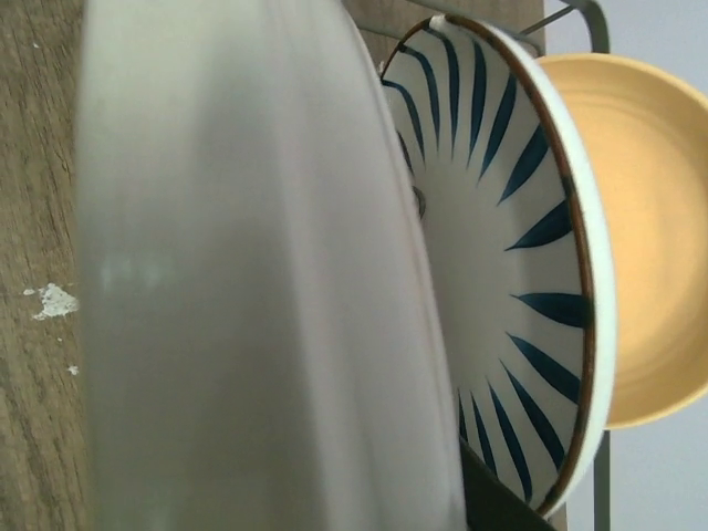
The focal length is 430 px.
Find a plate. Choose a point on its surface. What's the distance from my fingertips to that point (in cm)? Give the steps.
Where the fingertips would meet: at (359, 421), depth ≈ 9.5 cm
Plate: at (639, 118), depth ≈ 19.0 cm
Forward = object depth - fingertip depth = 19.0 - 9.5 = 9.5 cm
Right of the fingertips ≈ 12.7 cm
Down from the fingertips ≈ -10.0 cm
Total distance = √(forward² + right² + down²) = √(9.5² + 12.7² + (-10.0)²) = 18.7 cm
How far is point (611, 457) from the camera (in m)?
0.458
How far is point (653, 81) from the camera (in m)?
0.176
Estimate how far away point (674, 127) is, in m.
0.179
